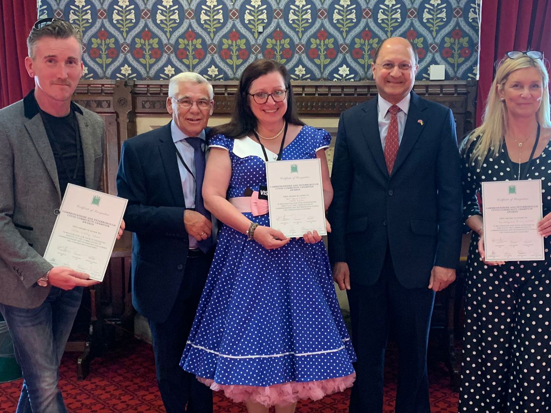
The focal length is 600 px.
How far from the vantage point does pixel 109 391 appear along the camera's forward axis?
3.43 meters

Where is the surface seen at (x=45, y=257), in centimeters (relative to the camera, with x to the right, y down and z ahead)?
(-77, 17, 205)

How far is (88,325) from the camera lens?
4.07 m

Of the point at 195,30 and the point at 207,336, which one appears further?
the point at 195,30

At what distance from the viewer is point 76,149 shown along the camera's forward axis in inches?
86.3

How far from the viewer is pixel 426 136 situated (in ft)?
7.81

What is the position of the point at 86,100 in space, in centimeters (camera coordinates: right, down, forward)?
(-126, -70, 407)

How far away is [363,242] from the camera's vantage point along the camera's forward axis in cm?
243

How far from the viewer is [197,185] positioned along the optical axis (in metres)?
2.44

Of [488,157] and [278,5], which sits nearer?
[488,157]

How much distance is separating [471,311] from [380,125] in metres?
0.84

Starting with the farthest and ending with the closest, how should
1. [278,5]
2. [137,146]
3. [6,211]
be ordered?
[278,5], [137,146], [6,211]

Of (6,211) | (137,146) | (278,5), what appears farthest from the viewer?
(278,5)

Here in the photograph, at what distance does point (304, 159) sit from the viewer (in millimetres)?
2229

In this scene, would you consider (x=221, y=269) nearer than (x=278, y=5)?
Yes

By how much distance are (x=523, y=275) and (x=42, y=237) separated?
1.76 meters

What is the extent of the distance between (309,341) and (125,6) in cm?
279

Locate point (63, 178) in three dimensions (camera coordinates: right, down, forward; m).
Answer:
(-0.74, -0.10, 2.15)

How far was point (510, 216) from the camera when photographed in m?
2.19

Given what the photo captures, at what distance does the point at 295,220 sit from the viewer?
2.22 m

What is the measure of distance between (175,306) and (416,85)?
2189 mm

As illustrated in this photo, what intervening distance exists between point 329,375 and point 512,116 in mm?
1228

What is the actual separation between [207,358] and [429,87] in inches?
92.8
